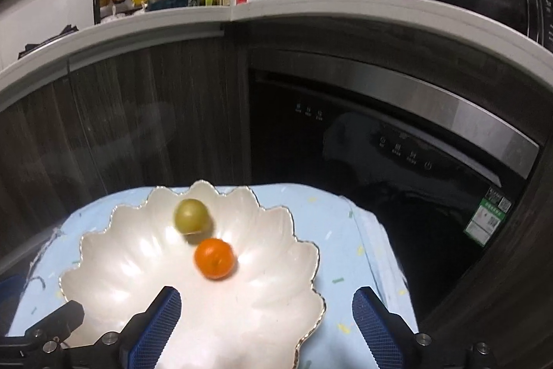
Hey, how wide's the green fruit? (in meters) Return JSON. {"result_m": 0.043}
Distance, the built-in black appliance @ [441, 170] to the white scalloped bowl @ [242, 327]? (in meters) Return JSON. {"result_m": 0.329}
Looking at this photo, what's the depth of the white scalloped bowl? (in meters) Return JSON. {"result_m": 0.232}
